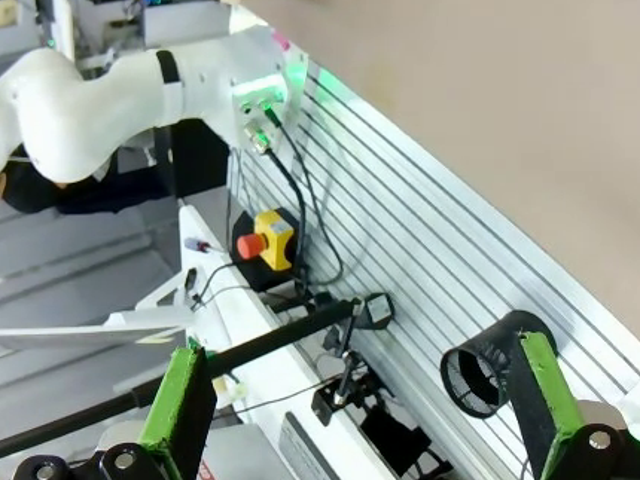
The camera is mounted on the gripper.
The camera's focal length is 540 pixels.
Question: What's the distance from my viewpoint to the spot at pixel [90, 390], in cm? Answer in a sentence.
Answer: Relative to the camera, the spot at pixel [90, 390] sits at a depth of 309.9 cm.

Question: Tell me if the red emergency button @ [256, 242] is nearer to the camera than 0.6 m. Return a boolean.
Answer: false

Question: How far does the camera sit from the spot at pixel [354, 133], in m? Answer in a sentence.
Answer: The distance from the camera to the spot at pixel [354, 133] is 0.712 m.

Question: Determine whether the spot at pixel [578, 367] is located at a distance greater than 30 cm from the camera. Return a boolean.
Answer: true

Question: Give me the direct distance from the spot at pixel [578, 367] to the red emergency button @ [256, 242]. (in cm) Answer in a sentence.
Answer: The estimated distance from the red emergency button @ [256, 242] to the spot at pixel [578, 367] is 56.3 cm.

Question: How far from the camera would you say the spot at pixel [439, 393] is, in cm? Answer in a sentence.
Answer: The range from the camera to the spot at pixel [439, 393] is 72.4 cm.

